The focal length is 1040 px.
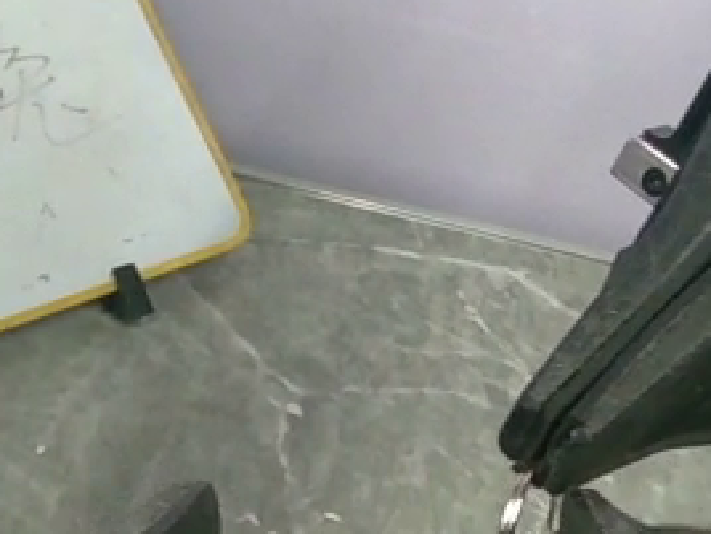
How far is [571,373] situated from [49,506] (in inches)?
16.64

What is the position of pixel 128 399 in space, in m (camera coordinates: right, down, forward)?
(-0.122, 0.073, 0.568)

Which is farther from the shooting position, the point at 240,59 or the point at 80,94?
the point at 240,59

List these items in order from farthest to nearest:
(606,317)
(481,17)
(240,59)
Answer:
(240,59) > (481,17) > (606,317)

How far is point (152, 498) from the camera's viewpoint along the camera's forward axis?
518 mm

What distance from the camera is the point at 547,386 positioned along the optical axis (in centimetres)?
14.2

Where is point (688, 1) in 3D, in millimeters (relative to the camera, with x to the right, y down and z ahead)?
(206, -162, 648)

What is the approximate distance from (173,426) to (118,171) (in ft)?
0.53

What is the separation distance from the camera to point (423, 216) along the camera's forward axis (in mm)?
726

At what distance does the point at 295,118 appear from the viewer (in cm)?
76.7

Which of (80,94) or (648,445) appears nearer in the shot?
(648,445)

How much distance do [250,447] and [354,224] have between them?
20.9 cm

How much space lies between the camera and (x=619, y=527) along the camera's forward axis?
0.391 ft

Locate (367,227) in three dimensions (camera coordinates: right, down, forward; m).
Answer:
(0.009, -0.025, 0.708)

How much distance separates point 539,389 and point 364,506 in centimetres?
39.9

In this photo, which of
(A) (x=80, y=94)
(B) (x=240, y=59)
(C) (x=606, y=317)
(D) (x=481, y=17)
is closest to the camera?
(C) (x=606, y=317)

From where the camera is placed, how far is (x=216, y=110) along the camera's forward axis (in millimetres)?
782

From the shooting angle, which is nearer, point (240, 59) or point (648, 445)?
point (648, 445)

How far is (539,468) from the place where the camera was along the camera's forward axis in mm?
142

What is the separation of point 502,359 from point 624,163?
40.9cm

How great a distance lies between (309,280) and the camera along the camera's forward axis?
660mm

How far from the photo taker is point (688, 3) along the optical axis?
649mm

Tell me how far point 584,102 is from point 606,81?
0.02 m
